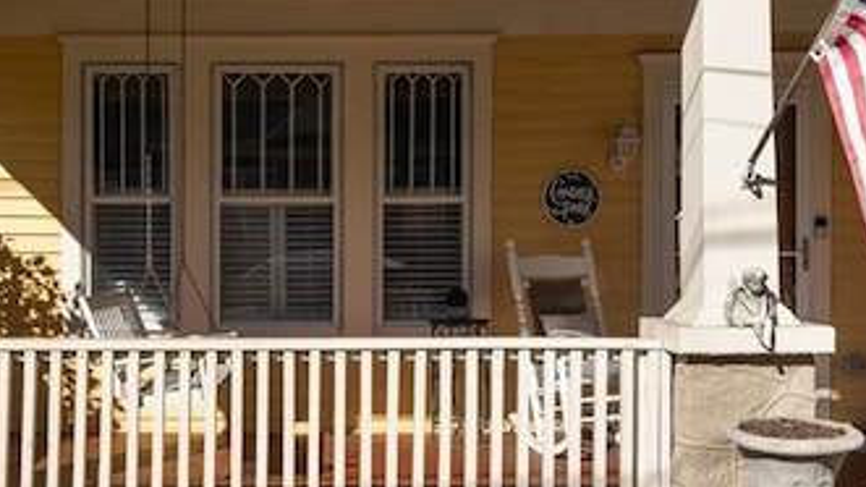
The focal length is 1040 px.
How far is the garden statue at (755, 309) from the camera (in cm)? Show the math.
Opposite edges: (764, 270), (758, 344)
Actual size ≈ 26.6 cm
Size in pixels = sqrt((764 - 758)^2 + (344 - 270)^2) = 74 px
Distance from the camera = focal length * actual size / size in pixels = 1040 * 26.6 / 74 = 373.8 cm
